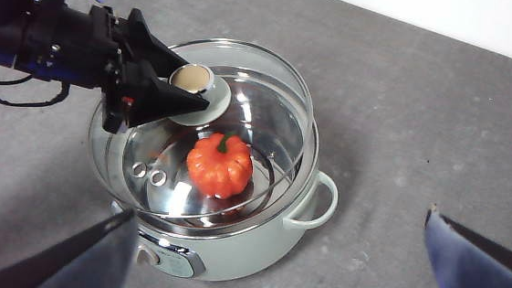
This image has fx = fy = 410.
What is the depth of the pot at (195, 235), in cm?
43.4
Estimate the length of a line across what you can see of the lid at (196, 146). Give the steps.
Real size ≈ 23.3 cm
Opposite edges: (130, 203), (291, 67)
Size in pixels = √((291 − 130)² + (203 − 67)²) = 211 px
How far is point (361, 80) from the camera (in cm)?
70.1
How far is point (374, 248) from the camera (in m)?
0.524
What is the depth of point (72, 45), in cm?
33.5
